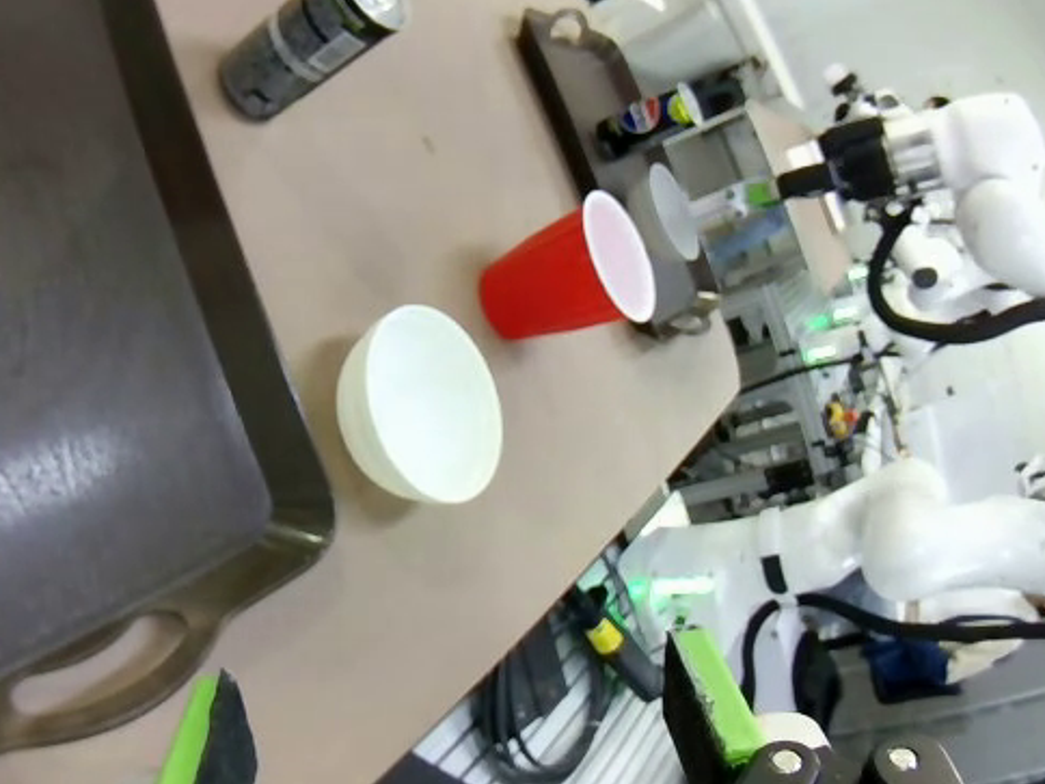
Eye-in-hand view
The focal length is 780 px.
Prompt: closest to cam between the red cup @ (581, 271) and the bowl @ (417, 409)? Return JSON.
Response: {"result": "bowl"}

Prompt: Range to the tray @ (20, 437)? (in cm) Round it. Return JSON.
Response: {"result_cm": 29}

Prompt: Tell me the width of the red cup @ (581, 271) in the real world. (in cm) Round it. Return JSON.
Response: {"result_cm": 8}

Prompt: I'm curious how long the red cup @ (581, 271) is. (in cm) Round it. Return JSON.
Response: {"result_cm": 13}

